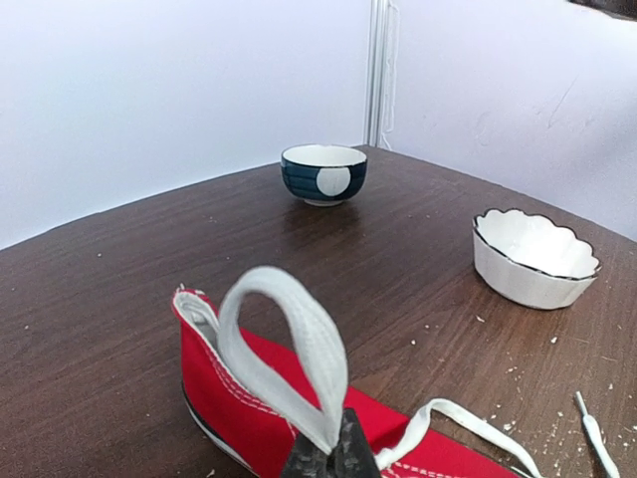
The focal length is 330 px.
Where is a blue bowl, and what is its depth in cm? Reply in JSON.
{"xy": [321, 174], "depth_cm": 38.1}
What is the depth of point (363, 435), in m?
0.075
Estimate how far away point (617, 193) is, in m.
0.431
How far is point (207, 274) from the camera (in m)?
0.294
